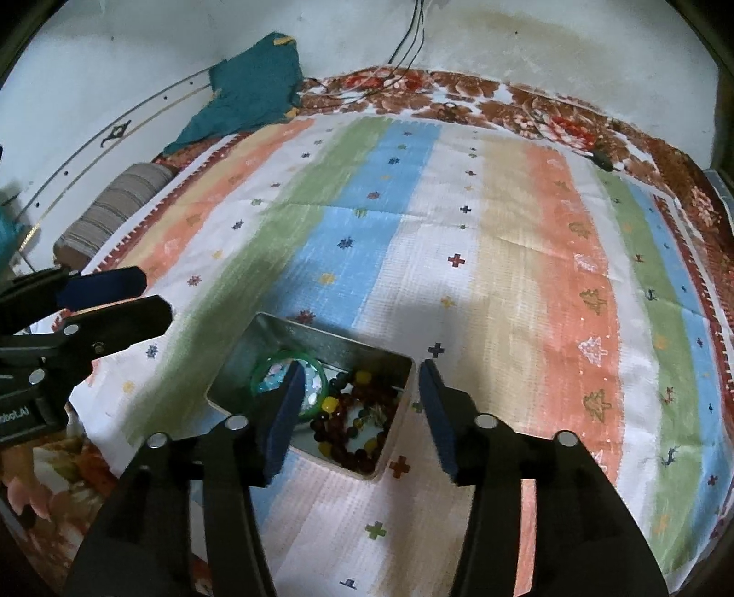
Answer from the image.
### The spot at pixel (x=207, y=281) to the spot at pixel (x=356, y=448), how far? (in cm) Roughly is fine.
Approximately 29 centimeters.

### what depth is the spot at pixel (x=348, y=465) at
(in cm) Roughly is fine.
The spot at pixel (x=348, y=465) sits about 21 centimeters away.

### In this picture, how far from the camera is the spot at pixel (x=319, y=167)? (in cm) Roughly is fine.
It's roughly 49 centimeters from the lens.

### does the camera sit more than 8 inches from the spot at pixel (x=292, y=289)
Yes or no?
yes

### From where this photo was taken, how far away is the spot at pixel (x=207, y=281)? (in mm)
The depth is 346 millimeters.

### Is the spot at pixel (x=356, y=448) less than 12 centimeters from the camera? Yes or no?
no

